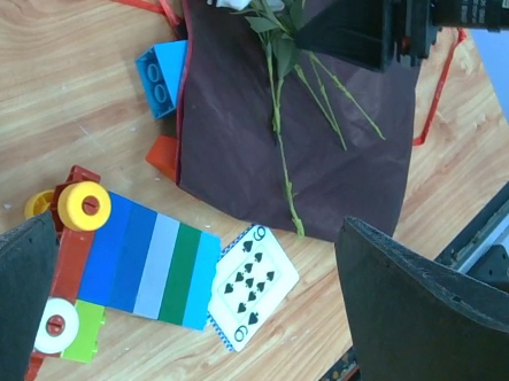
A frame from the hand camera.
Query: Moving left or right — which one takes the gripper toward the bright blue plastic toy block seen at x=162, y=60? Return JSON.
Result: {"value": "left"}
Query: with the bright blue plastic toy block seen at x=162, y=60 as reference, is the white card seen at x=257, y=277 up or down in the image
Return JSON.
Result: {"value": "down"}
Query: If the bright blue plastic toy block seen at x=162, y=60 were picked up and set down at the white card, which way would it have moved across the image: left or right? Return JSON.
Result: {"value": "right"}
